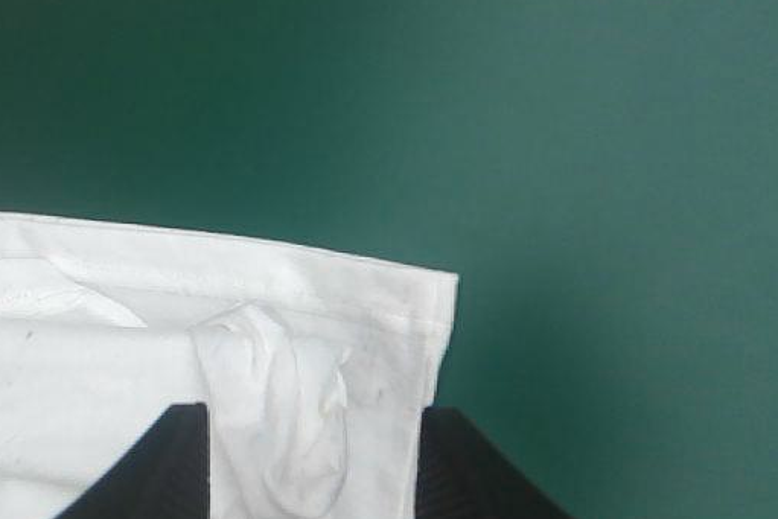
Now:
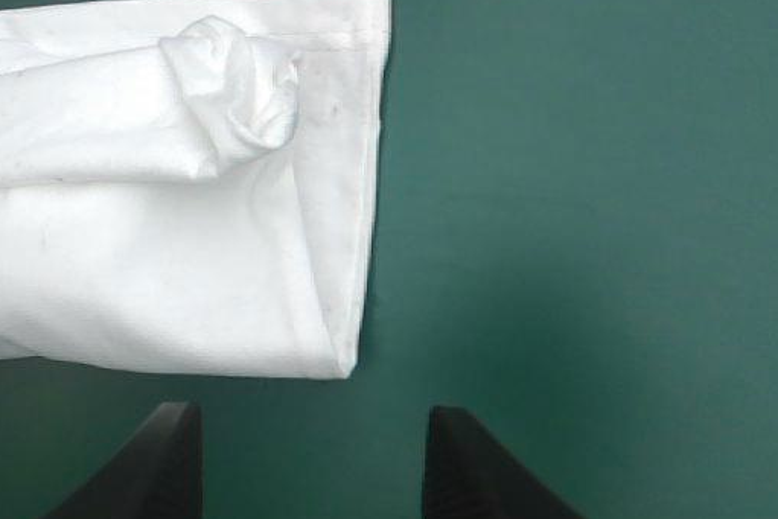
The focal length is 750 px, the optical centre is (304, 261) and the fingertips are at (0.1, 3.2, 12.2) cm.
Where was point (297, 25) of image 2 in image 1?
[348, 295]
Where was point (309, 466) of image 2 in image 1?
out of view
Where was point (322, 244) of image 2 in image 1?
out of view
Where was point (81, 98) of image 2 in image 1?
[97, 389]
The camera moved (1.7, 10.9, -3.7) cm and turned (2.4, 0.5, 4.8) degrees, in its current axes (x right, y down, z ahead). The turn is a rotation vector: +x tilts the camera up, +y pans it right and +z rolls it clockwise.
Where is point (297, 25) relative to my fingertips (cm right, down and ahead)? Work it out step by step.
In image 1: (348, 295)
Lens distortion: small
Without the rotation = (348, 295) rotated by (-2.4, -0.5, -4.8) degrees = (346, 323)
Shift in y = 323 - 25 = 298 px
Pixels from centre = 323 - 261 = 62 px
Depth = (focal length * move down - pixels from centre * move ahead) / shift = (750 * 10.9 - 62 * (-3.7)) / 298 = (8175 - (-229.4)) / 298 = 8404.4 / 298 = 28.2 cm
Right of the camera = (x - centre x) * depth / focal length = (297 - 304) * 28.2 / 750 = -0.3 cm
Down from the camera = (y - centre y) * depth / focal length = (25 - 261) * 28.2 / 750 = -8.9 cm
From the fingertips = (right, down, depth) - fingertips = (-0.3, -8.9, 28.2) - (0.1, 3.2, 12.2) = (-0.4, -12.1, 16.0) cm
Between the fingers? no
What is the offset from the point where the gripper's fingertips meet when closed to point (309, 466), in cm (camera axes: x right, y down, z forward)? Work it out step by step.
In image 1: out of view, so can't triangulate
Depth by eye: about 27.6 cm
Right of the camera = (x - centre x) * depth / focal length = (309 - 304) * 27.6 / 750 = 0.2 cm
Down from the camera = (y - centre y) * depth / focal length = (466 - 261) * 27.6 / 750 = 7.5 cm
From the fingertips = (right, down, depth) - fingertips = (0.2, 7.5, 27.6) - (0.1, 3.2, 12.2) = (0.1, 4.3, 15.4) cm
Between the fingers? no
